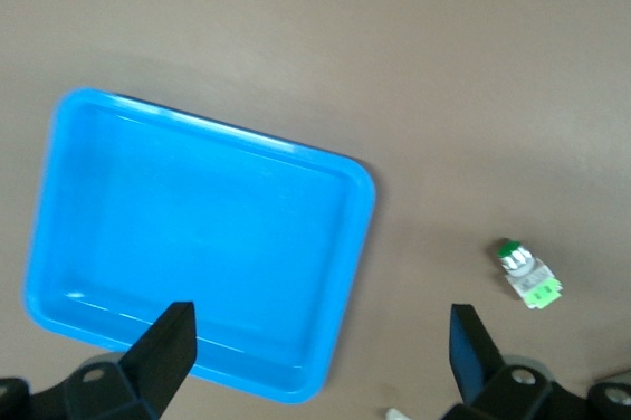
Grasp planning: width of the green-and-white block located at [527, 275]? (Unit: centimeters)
Around 3.6 cm.
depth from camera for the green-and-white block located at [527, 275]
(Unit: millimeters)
Around 410 mm.
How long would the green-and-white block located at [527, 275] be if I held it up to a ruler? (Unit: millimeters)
Around 67 mm.
